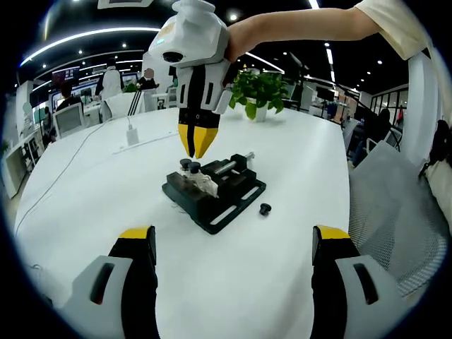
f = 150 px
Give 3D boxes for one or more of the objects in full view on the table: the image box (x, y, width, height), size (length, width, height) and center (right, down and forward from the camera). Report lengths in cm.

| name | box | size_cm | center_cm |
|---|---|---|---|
| black bench vise | [162, 153, 104, 81] | [15.7, 11.0, 4.4] | [-1.0, 2.4, 25.3] |

